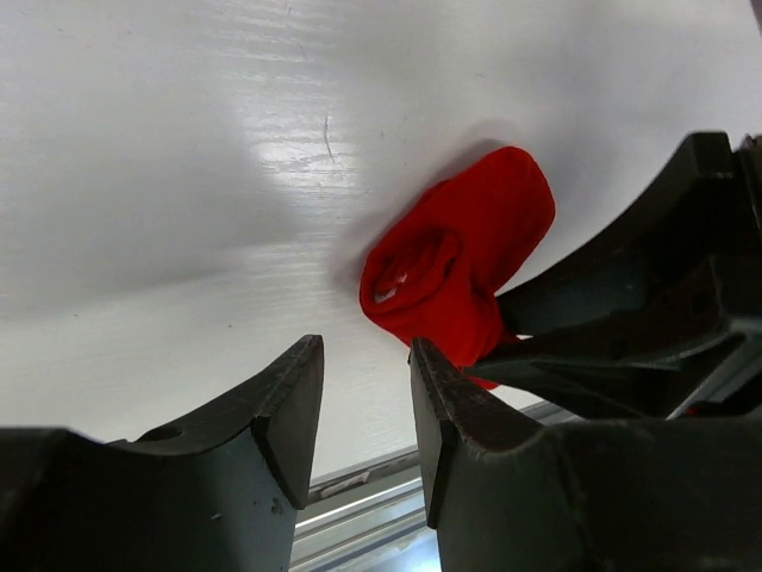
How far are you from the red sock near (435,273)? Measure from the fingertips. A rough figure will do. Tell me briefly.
The separation between the fingertips and the red sock near (435,273) measures 4 centimetres.
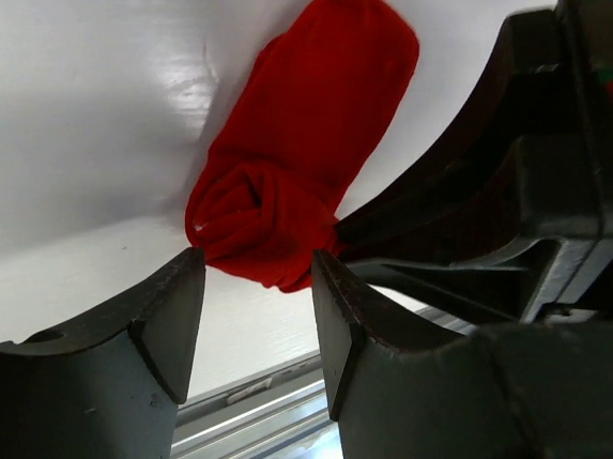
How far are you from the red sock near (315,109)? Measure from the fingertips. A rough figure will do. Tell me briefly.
The separation between the fingertips and the red sock near (315,109) measures 6 centimetres.
